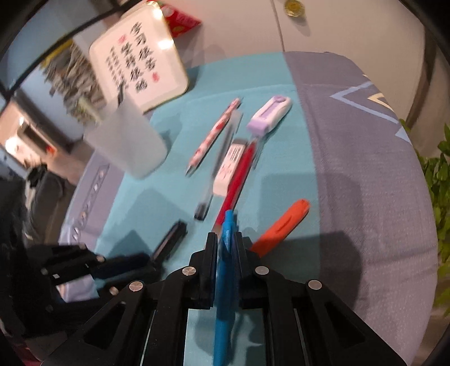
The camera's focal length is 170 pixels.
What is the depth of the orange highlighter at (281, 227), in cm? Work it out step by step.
Physical size ≈ 1.4 cm
Opposite edges: (275, 221), (288, 235)
Size in pixels = sqrt((288 - 275)^2 + (235 - 221)^2) = 19 px
Distance from the camera = focal length * physical size / size in pixels = 170 * 1.4 / 19 = 12.5 cm
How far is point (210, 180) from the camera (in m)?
0.176
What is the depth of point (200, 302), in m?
0.066
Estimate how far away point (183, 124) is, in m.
0.240
